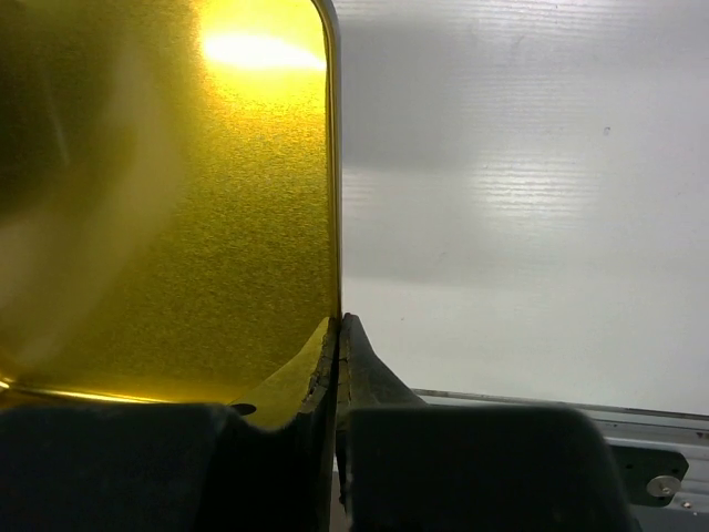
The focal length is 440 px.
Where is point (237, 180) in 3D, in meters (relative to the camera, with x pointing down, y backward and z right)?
(-0.033, -0.164, -0.045)

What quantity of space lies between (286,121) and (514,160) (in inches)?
7.72

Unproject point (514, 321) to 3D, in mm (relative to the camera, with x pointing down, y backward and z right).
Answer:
(43, -360, 130)

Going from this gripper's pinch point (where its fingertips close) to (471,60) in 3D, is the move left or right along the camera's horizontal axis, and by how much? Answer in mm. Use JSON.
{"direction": "right", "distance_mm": 77}

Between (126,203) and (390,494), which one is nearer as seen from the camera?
(390,494)

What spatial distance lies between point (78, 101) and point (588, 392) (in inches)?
16.44

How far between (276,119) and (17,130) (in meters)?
0.11

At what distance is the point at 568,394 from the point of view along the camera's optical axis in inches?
15.23

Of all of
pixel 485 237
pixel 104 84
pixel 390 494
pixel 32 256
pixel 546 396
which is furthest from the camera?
pixel 546 396

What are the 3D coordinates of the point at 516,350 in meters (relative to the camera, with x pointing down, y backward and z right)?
(0.070, -0.374, 0.137)

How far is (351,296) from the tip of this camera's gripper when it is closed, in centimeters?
22.3

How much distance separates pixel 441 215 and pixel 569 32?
0.14m

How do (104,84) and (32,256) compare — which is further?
(32,256)

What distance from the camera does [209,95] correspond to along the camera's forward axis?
0.512 ft

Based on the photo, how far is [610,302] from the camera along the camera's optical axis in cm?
33.7

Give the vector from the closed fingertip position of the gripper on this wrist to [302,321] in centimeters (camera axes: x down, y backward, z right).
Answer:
(0.2, -2.5, -1.6)

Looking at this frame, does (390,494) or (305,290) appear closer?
(390,494)

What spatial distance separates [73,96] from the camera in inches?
6.53

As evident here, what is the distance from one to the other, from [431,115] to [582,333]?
214 mm

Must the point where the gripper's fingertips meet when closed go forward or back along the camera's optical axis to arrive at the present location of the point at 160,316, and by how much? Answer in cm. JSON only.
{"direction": "forward", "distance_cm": 4.0}

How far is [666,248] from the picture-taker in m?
0.31

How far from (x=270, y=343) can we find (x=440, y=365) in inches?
9.71

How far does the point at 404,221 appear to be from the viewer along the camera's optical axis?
13.06 inches

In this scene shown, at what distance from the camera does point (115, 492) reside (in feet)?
0.10

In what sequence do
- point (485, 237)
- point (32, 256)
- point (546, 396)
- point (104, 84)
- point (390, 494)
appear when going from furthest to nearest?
point (546, 396)
point (485, 237)
point (32, 256)
point (104, 84)
point (390, 494)

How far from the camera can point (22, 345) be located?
0.20 metres

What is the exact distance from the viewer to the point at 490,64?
0.27 meters
